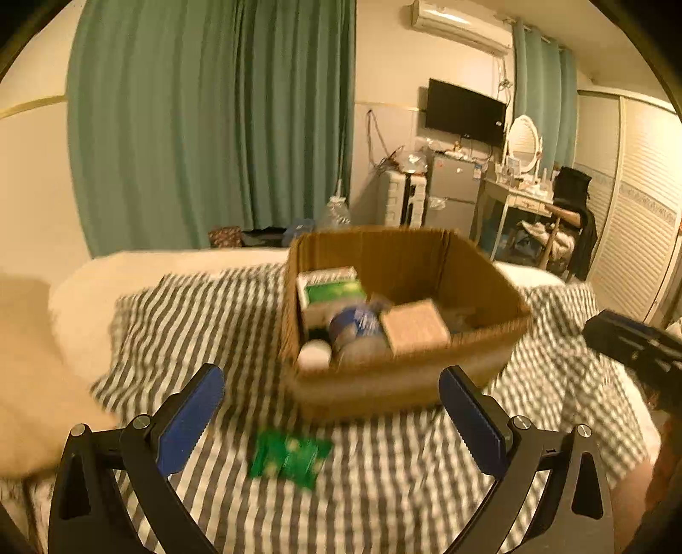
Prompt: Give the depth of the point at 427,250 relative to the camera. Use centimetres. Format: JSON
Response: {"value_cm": 41.7}

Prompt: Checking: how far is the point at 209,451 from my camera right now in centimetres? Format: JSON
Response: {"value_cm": 22.1}

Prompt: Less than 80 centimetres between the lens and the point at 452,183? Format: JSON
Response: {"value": false}

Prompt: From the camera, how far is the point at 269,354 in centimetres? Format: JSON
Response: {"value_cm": 38.3}

